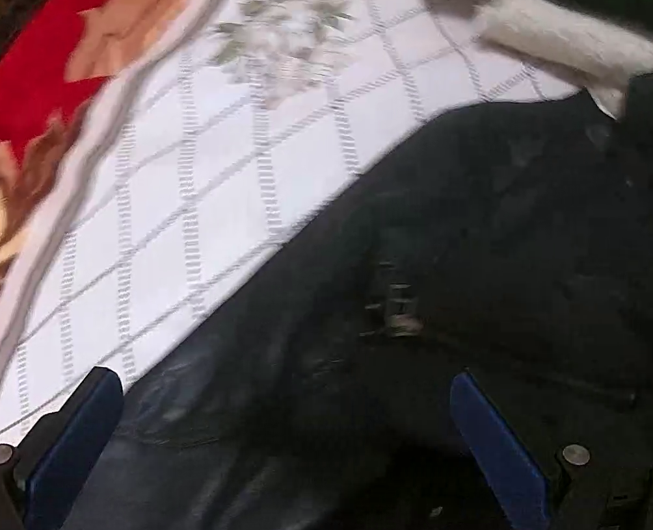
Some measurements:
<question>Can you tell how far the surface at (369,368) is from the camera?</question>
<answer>Approx. 20.0 cm</answer>
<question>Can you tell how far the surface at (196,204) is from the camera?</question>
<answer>Approx. 25.4 cm</answer>
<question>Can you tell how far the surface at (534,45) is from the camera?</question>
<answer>Approx. 23.7 cm</answer>
